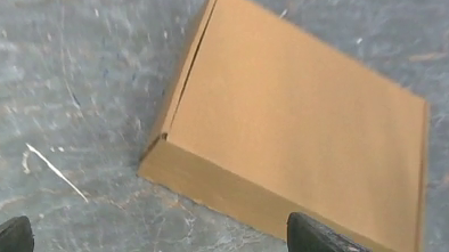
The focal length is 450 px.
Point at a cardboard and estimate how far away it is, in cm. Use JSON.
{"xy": [274, 127], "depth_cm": 38.5}
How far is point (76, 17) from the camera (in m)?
0.428
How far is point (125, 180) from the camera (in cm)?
38.9
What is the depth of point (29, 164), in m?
0.365
